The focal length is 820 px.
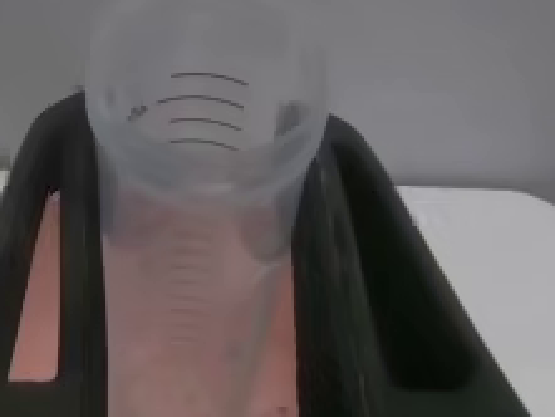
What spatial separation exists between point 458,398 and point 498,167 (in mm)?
272

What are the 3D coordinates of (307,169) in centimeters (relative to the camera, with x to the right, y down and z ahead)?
(0.4, -0.5, 10.9)

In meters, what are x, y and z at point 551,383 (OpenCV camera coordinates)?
(0.090, 0.058, 0.299)

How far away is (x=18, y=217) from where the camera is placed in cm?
9.8

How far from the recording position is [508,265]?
1.080 ft

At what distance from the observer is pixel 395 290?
0.094 m

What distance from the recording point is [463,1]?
0.277 metres

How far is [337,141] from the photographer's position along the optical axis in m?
0.113

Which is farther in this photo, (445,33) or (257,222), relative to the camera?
(445,33)

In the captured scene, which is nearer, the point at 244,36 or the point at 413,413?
the point at 413,413

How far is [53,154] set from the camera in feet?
0.362

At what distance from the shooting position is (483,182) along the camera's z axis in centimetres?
34.8

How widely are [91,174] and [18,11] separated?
174mm

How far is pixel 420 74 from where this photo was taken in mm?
299

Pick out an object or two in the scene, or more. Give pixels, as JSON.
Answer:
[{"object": "clear test tube", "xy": [194, 244]}]

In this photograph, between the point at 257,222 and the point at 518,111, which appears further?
the point at 518,111

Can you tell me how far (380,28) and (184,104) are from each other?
0.550 feet

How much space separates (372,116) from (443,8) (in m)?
0.051
